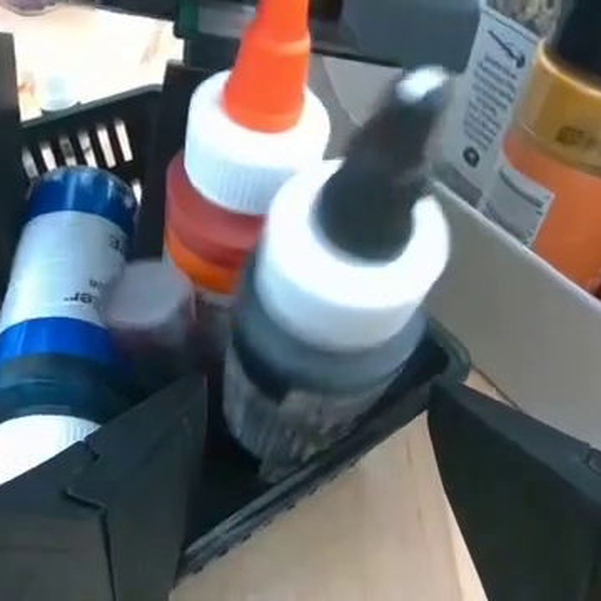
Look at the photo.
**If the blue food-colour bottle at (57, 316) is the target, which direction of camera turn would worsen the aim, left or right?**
right

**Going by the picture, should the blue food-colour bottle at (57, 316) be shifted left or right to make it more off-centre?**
left

